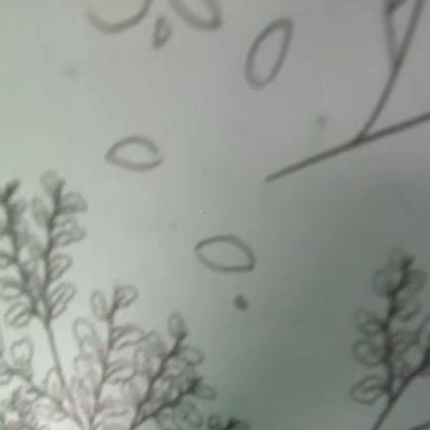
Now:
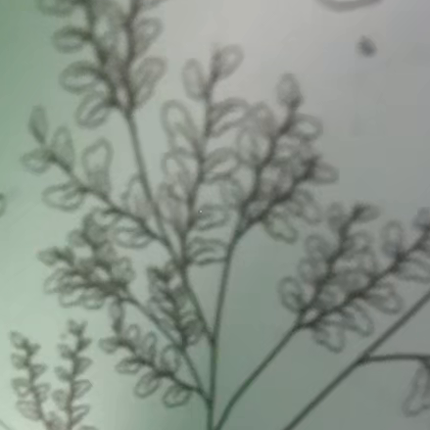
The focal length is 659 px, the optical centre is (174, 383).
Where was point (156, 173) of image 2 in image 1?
[69, 369]
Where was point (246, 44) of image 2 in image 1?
[141, 285]
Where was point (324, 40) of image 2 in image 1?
[206, 292]
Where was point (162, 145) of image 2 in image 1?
[73, 349]
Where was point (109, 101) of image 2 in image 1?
[30, 310]
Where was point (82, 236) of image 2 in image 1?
[11, 405]
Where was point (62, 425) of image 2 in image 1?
out of view
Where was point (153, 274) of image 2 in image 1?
out of view
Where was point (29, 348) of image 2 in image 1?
out of view
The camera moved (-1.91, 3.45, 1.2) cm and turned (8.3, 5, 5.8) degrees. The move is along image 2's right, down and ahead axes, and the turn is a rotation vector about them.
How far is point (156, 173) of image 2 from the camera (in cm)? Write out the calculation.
Match in image 1: (69, 369)
Lens distortion: small, but non-square pixels can throw off triangulation
Depth ≈ 7.3 cm
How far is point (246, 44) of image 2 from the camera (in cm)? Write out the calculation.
Match in image 1: (141, 285)
Lens distortion: small, but non-square pixels can throw off triangulation
Depth ≈ 6.9 cm
